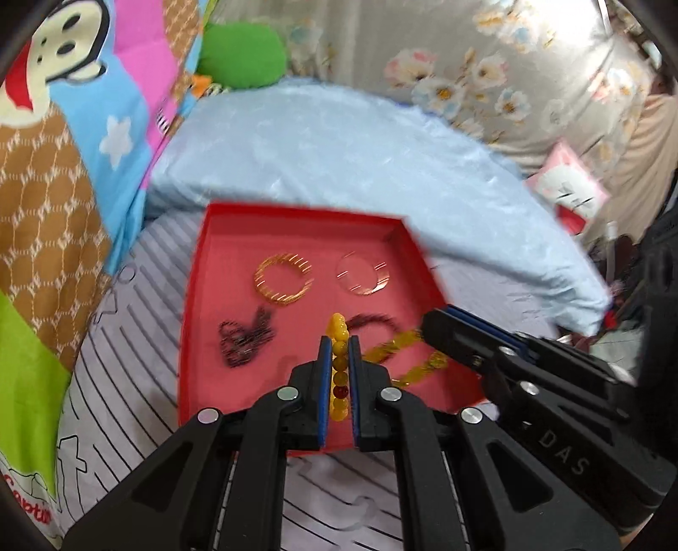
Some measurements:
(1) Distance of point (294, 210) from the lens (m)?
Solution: Point (294, 210) is at a depth of 0.284 m.
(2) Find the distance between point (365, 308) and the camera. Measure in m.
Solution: Point (365, 308) appears at a camera distance of 0.277 m.
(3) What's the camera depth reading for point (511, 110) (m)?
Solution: The camera is separated from point (511, 110) by 0.771 m.
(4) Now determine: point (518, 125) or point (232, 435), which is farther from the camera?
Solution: Of point (518, 125) and point (232, 435), the more distant from the viewpoint is point (518, 125).
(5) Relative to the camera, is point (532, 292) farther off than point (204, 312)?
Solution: Yes.
